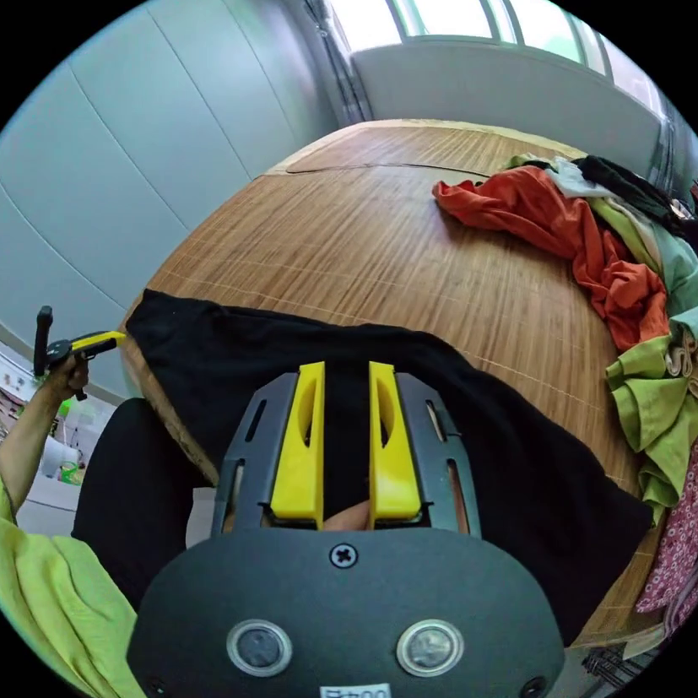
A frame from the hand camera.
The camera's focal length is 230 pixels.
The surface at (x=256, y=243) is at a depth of 71.8 cm.
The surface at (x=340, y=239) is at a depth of 59.8 cm.
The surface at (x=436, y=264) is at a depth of 47.0 cm.
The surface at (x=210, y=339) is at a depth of 50.3 cm.
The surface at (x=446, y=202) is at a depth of 51.6 cm.
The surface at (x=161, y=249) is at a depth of 147.7 cm.
